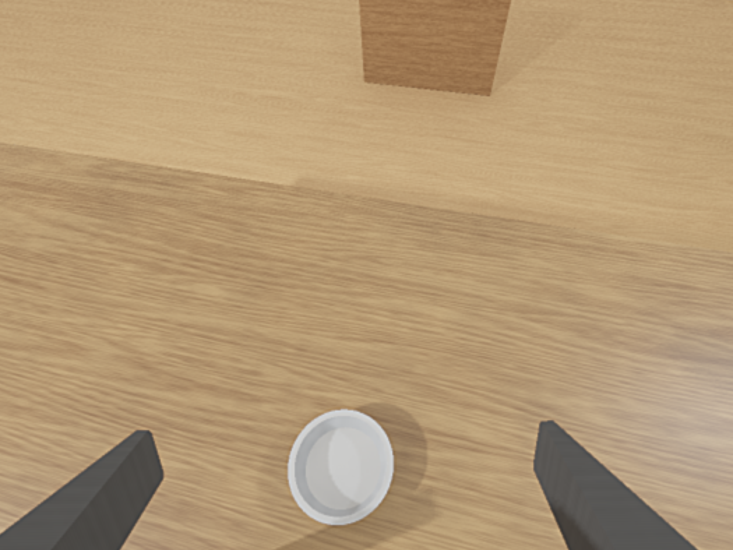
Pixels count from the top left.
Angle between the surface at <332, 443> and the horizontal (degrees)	0
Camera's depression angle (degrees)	55
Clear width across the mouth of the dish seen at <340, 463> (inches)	2
